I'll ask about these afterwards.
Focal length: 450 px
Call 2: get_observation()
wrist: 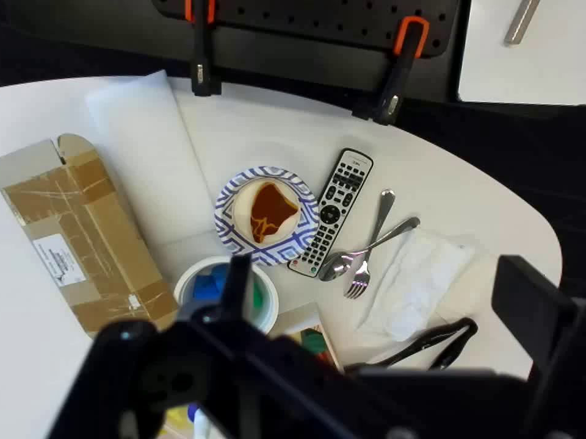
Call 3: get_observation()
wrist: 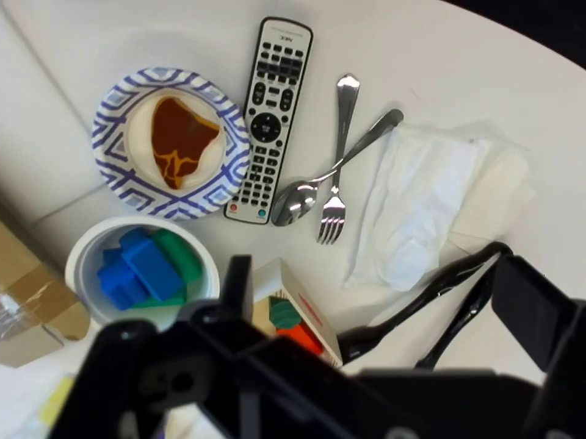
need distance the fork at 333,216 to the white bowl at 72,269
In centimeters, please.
27.8 centimeters.

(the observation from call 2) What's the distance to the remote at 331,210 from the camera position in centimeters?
66.4 centimeters.

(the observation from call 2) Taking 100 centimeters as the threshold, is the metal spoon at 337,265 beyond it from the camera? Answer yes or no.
No.

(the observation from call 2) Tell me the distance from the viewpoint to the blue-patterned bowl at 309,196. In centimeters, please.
64.0 centimeters.

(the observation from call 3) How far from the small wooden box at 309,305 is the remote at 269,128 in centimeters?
21.4 centimeters.

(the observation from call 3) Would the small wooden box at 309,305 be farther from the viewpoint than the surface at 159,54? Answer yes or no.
Yes.

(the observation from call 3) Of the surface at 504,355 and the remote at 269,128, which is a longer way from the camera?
The surface at 504,355.

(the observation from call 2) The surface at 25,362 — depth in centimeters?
73.5 centimeters.

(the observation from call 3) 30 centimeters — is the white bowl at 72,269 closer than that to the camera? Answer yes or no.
No.

